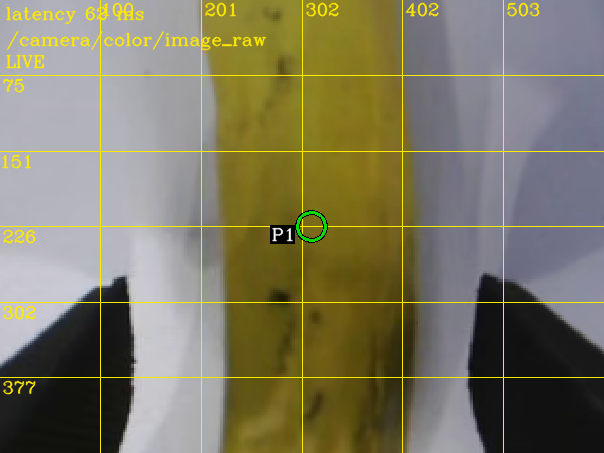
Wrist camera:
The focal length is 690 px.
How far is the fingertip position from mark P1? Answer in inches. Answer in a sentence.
That's about 0.9 inches.
